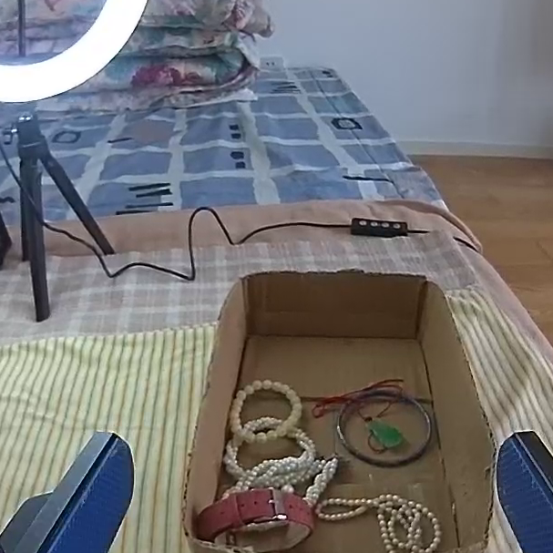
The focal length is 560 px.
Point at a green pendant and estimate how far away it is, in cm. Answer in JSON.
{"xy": [387, 436], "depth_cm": 39.4}
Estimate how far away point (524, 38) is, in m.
1.687
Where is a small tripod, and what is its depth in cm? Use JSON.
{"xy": [35, 199], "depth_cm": 50.7}
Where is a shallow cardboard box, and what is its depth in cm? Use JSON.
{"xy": [471, 402], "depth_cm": 35.7}
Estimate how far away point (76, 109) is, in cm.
116.2
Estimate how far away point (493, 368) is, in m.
0.465
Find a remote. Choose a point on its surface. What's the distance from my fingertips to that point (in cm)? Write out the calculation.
Where the fingertips would meet: pixel (319, 443), depth ≈ 12.9 cm
Remote: pixel (380, 227), depth ≈ 67.4 cm
Ahead = object depth − fingertip depth = 67.4 − 12.9 = 54.5 cm
Right of the fingertips ≈ 7.9 cm
Down from the fingertips ≈ -11.1 cm
Straight-line distance = √(ahead² + right² + down²) = √(54.5² + 7.9² + (-11.1)²) = 56.2 cm
